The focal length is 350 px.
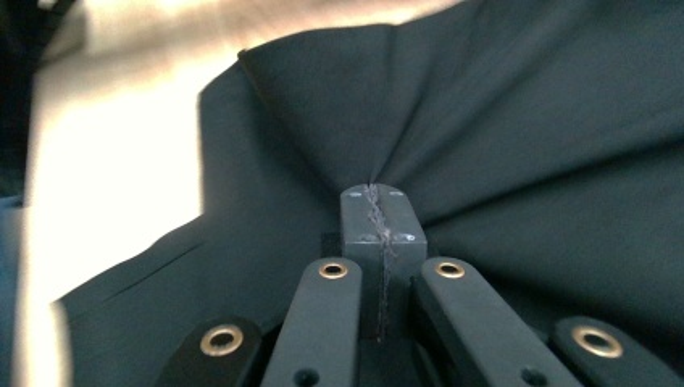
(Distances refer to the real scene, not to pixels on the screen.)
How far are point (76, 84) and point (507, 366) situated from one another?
0.263m

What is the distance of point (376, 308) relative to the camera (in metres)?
0.084

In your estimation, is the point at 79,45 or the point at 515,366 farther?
the point at 79,45

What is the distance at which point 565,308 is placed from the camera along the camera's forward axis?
103 millimetres

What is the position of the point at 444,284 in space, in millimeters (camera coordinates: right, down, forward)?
(20, 18, 70)

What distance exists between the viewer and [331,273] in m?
0.074

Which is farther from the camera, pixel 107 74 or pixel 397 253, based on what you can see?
pixel 107 74

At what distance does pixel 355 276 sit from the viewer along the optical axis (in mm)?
72

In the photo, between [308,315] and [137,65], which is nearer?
[308,315]

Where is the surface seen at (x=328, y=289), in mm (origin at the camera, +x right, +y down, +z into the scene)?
(-3, 19, 68)

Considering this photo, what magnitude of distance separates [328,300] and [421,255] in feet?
0.087

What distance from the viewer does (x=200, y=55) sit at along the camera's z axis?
0.206 meters

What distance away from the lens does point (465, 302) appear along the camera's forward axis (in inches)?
2.50

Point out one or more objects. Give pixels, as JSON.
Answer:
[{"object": "cloth", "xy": [518, 121]}]

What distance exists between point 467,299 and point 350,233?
0.100ft

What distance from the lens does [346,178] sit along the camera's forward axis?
14.0cm

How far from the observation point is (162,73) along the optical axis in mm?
205

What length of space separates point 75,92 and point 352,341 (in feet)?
0.782
